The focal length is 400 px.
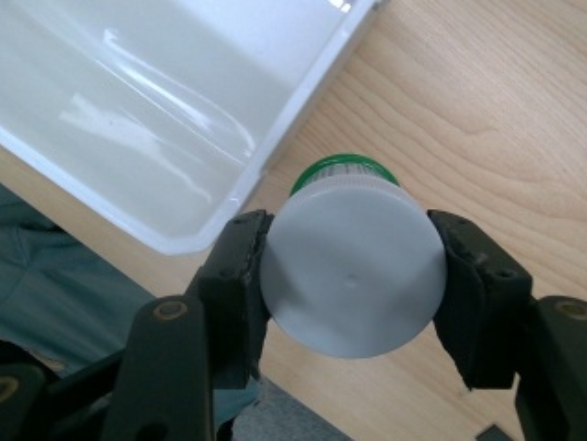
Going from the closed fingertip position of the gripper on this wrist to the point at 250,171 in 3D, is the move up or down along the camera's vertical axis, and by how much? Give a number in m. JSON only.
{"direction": "up", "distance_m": 0.025}

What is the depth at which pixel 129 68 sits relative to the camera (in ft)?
0.908

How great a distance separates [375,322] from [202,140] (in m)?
0.224

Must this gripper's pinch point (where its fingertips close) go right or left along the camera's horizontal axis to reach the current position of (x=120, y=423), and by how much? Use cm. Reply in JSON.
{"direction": "left", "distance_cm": 3.6}

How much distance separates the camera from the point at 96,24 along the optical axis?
10.72 inches

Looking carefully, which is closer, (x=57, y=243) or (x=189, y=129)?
(x=189, y=129)

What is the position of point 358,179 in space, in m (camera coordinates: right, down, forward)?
(0.014, -0.009, 0.085)

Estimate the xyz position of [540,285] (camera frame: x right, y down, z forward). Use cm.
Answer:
(17.4, 4.6, 27.1)

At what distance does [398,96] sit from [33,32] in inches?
9.56

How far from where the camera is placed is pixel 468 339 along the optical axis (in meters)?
0.075

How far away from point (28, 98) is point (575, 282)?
34.7cm

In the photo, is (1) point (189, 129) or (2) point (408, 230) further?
(1) point (189, 129)

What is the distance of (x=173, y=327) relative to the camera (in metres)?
0.066

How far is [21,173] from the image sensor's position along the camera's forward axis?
12.52 inches

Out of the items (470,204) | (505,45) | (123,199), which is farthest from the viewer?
(470,204)

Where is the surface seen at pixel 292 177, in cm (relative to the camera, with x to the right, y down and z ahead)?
(0.0, -3.0, 28.0)

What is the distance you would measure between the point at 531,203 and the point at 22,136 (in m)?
0.285

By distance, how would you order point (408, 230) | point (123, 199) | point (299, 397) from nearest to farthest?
point (408, 230) → point (123, 199) → point (299, 397)

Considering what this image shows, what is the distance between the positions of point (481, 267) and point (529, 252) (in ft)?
0.761

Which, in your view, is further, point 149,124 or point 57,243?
point 57,243

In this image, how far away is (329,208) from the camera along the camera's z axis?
8.2cm

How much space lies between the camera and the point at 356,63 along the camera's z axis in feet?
0.827

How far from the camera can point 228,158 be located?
0.924 ft

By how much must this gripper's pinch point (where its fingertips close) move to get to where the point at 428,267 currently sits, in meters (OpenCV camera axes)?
(0.014, 0.004, -0.028)

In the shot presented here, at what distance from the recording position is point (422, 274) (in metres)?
0.084

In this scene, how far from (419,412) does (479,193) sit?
0.598 feet

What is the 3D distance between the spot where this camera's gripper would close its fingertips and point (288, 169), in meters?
0.173
